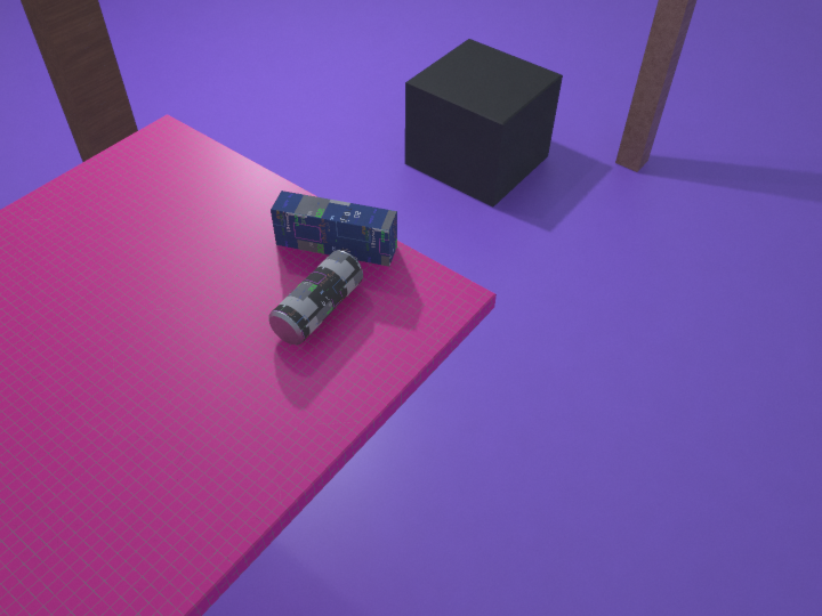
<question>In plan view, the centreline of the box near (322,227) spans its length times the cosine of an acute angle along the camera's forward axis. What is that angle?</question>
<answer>About 76 degrees.</answer>
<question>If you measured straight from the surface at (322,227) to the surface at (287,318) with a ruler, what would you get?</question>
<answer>About 16cm.</answer>
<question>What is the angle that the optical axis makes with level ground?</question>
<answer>About 48 degrees.</answer>
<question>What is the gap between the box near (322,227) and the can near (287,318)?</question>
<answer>About 3cm.</answer>
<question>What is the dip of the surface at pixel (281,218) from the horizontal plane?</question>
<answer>About 90 degrees.</answer>
